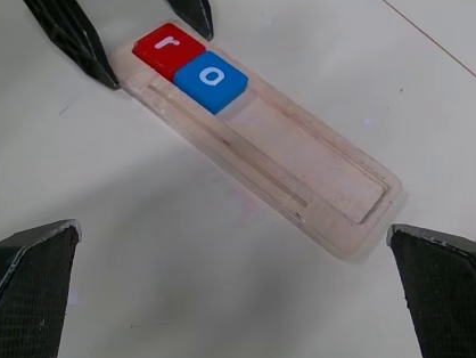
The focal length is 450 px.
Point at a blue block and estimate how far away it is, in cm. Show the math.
Location: (208, 79)
Endpoints: (188, 64), (235, 98)
Apparent size = √((235 - 188)² + (98 - 64)²) = 58 px
Real size ≈ 3.3 cm
Distance = focal length · real size / apparent size = 450 · 3.3 / 58 = 25.6 cm
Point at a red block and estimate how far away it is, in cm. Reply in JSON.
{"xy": [167, 49], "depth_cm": 25.8}
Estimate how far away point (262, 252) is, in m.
0.213
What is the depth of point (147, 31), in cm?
27.4
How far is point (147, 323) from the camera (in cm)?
18.4
